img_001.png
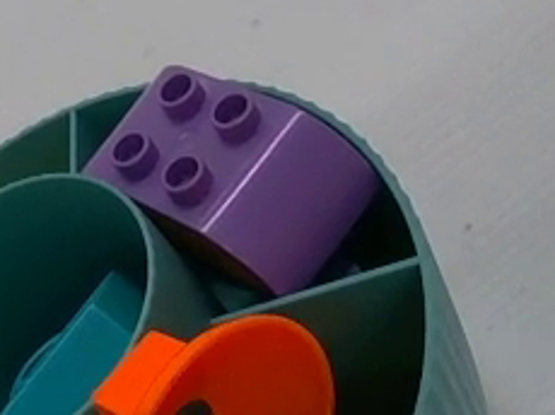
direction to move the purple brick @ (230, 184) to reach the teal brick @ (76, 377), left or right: left
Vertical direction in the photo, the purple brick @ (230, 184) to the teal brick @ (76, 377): down.
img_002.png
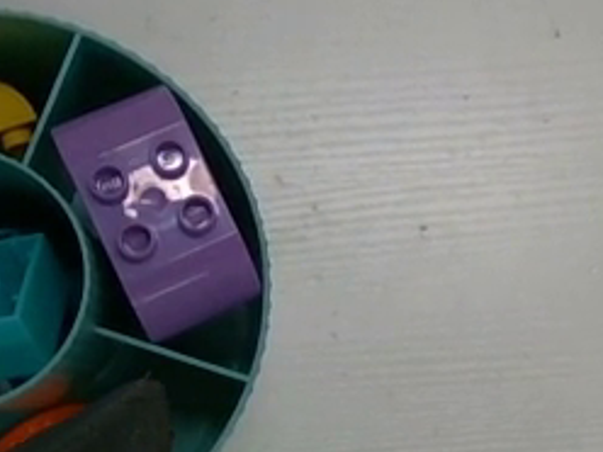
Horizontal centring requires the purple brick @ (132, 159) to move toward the right.
